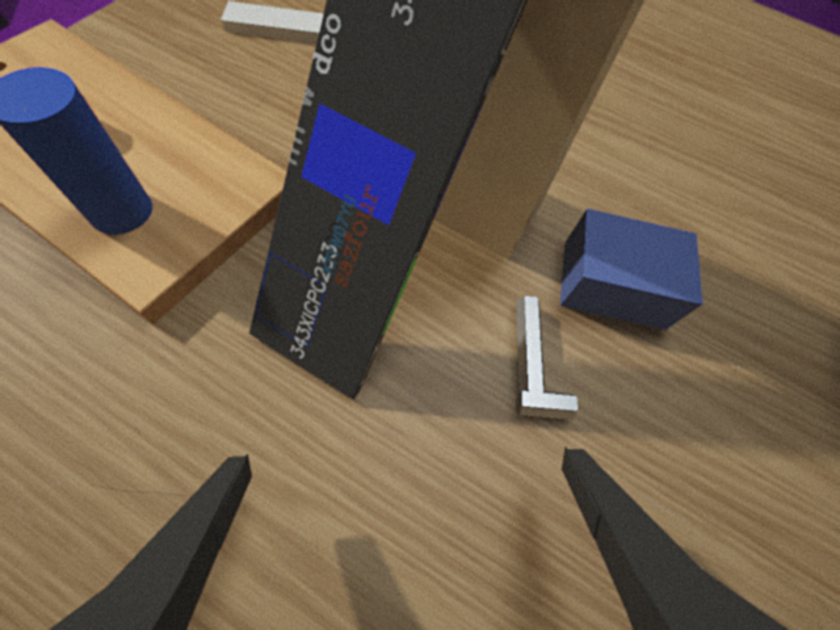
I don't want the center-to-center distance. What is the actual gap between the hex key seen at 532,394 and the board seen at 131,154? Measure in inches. 4
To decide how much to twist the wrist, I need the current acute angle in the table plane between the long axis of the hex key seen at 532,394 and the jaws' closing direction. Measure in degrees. 85
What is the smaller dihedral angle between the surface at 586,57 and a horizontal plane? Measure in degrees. 90
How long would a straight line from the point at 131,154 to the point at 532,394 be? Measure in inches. 7
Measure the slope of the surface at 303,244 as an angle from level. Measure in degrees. 55
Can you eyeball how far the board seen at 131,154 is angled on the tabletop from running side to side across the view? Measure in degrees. 35
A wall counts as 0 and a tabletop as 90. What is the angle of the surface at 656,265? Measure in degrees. 90
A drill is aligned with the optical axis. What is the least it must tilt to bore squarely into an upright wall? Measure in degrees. 63
